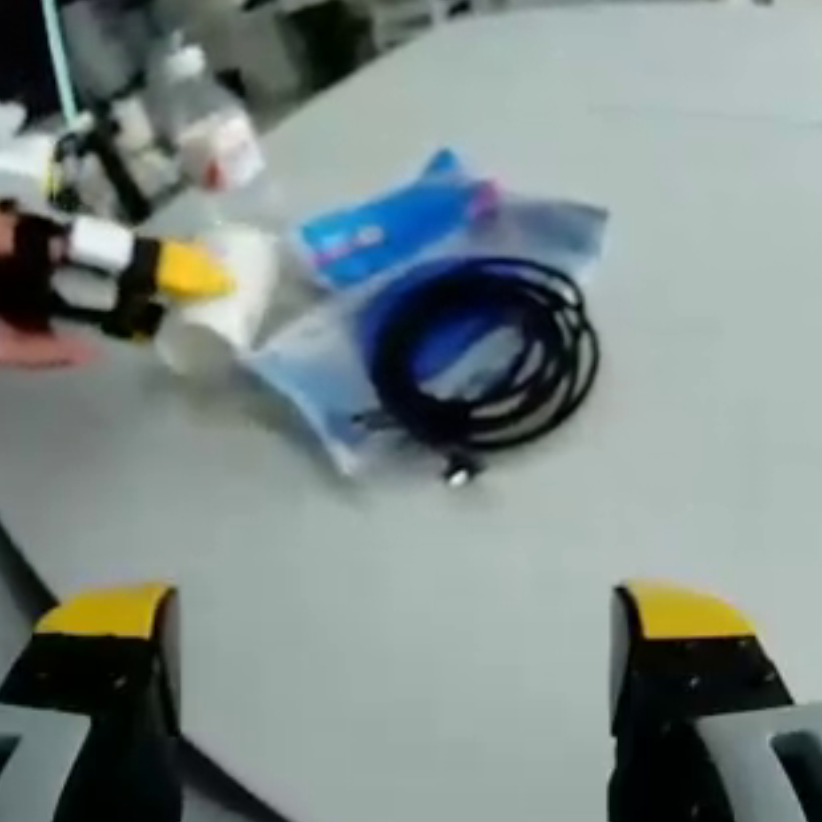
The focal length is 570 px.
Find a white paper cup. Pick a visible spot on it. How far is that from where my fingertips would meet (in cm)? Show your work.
Where the fingertips would meet: pixel (420, 570), depth ≈ 12.8 cm
White paper cup: pixel (206, 333), depth ≈ 30.2 cm
Ahead = object depth - fingertip depth = 30.2 - 12.8 = 17.4 cm
Right of the fingertips ≈ -10.3 cm
Down from the fingertips ≈ -5.9 cm
Distance = sqrt(ahead^2 + right^2 + down^2) = sqrt(17.4^2 + (-10.3)^2 + (-5.9)^2) = 21.1 cm
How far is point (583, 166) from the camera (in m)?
0.398
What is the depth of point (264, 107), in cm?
379.0
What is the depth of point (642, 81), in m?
0.508
